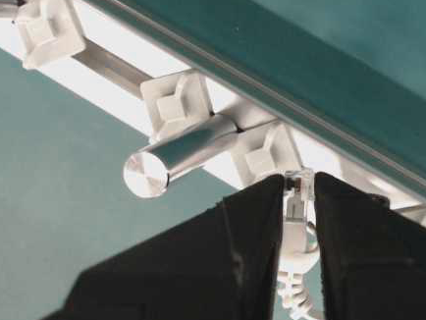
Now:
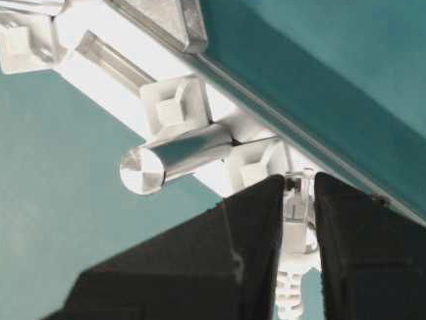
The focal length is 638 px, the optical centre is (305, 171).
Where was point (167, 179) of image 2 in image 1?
moved
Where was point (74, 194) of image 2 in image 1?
out of view
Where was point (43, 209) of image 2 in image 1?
out of view
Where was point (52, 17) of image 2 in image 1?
out of view
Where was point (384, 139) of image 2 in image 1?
out of view
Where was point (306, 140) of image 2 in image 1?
out of view
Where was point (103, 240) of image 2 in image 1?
out of view
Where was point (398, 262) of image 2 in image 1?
on the gripper
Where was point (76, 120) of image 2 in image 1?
out of view
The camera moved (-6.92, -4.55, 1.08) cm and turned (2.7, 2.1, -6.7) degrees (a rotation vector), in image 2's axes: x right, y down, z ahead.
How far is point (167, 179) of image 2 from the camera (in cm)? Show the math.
Same point in image 1: it moved, so can't triangulate
Estimated depth ≈ 14.9 cm
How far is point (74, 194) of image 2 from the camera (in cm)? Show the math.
Same point in image 1: out of view, so can't triangulate
Estimated depth ≈ 24.6 cm
